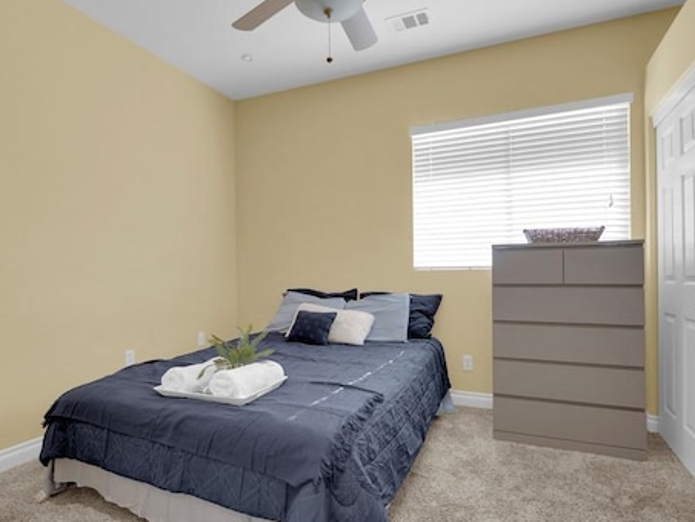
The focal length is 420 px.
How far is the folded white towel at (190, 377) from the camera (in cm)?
186.5
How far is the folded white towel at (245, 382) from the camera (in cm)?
175.7
